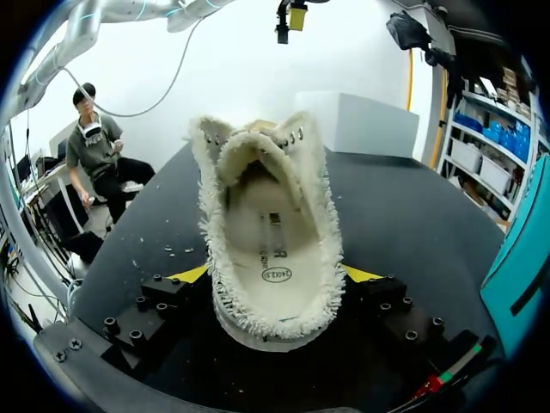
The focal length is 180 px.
Depth to the tongue near column 250, row 158, please. Relative to the camera, the tongue near column 250, row 158 sits at a depth of 12.9 cm.
Is the insole near column 271, row 259 farther from the camera than the surface at column 238, row 181? No.
The surface at column 252, row 89 — depth? The distance between the lens and the surface at column 252, row 89 is 127.2 cm.
How far away from the viewer does the surface at column 326, row 142 sit? The surface at column 326, row 142 lies at roughly 42.2 cm from the camera.
How far does the surface at column 152, row 121 lie from the point of view of this shot? The distance from the camera to the surface at column 152, row 121 is 124.3 cm.
Estimate depth: the surface at column 147, row 261. In this image, the depth of the surface at column 147, row 261 is roughly 12.3 cm.
Compute the depth of the surface at column 261, row 217 in camera coordinates. The surface at column 261, row 217 appears at a camera distance of 13.6 cm.
